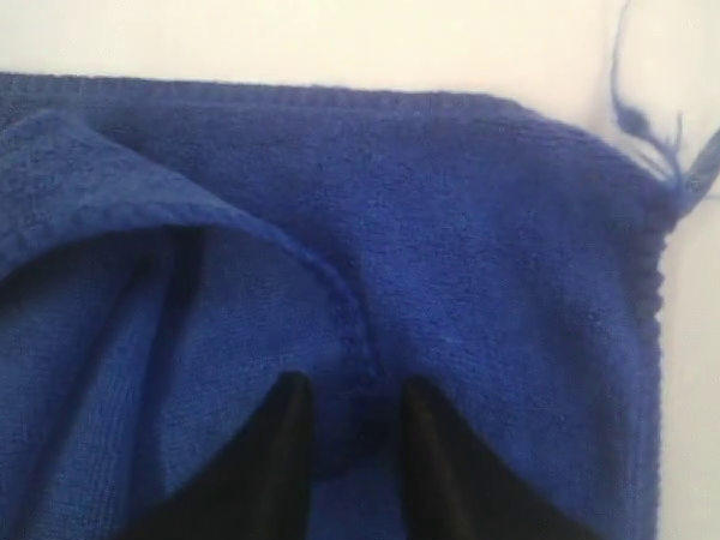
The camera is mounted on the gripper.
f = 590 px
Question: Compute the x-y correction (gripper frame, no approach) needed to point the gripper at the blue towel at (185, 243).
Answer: 1.4 in to the left / 1.2 in up.

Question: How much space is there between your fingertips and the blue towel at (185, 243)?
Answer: Approximately 2.0 in.

